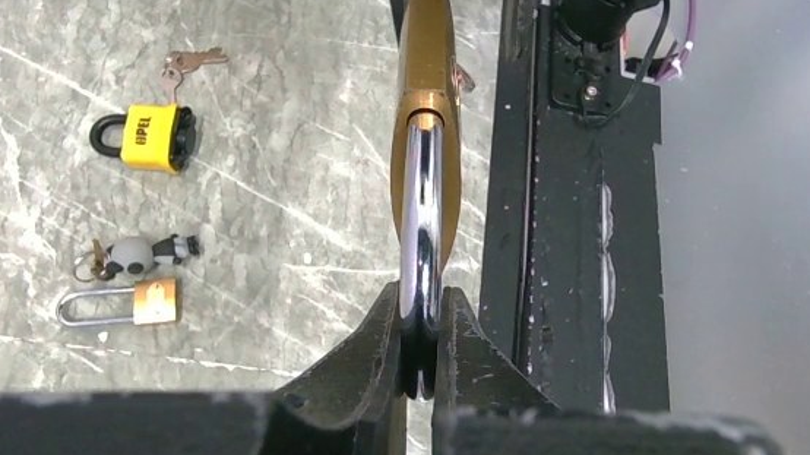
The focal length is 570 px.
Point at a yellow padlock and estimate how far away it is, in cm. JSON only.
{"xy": [152, 136], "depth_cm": 40.4}
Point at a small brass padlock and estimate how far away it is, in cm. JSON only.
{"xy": [135, 303], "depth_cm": 37.9}
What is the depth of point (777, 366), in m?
0.48
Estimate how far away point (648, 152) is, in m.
0.53
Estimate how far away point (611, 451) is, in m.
0.03
